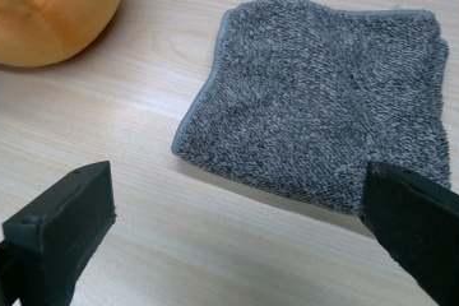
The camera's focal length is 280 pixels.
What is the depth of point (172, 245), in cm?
14.9
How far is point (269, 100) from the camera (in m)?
0.170
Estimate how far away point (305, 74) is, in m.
0.171
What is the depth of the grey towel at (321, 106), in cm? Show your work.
Physical size ~ 13.5 cm
Edge pixels: (196, 96), (440, 117)
Size in pixels = sqrt((440 - 196)**2 + (117 - 96)**2) = 245 px
Depth = focal length * physical size / size in pixels = 280 * 13.5 / 245 = 15.4 cm
